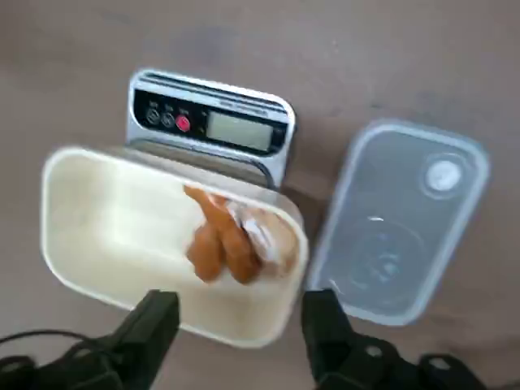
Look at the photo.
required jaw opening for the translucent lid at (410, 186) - 11.8 cm
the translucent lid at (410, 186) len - 19.3 cm
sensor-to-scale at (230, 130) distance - 26.8 cm
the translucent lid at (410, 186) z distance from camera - 27.3 cm
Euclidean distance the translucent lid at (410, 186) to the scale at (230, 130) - 16.4 cm
